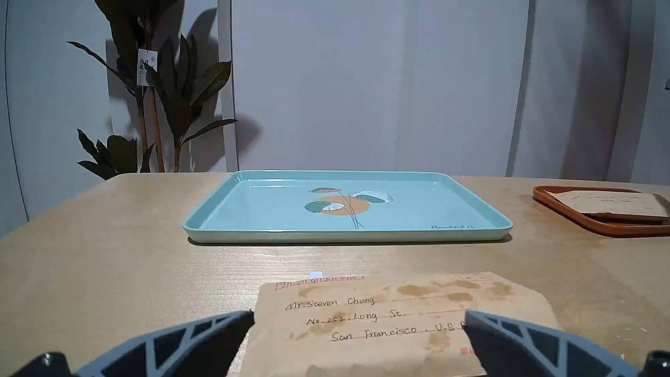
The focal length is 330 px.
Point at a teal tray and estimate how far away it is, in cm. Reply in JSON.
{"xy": [218, 213], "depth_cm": 37.5}
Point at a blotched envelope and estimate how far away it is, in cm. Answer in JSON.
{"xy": [386, 335], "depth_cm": 16.9}
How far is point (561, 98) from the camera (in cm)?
164.9
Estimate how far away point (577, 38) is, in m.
1.54
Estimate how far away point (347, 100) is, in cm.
153.1
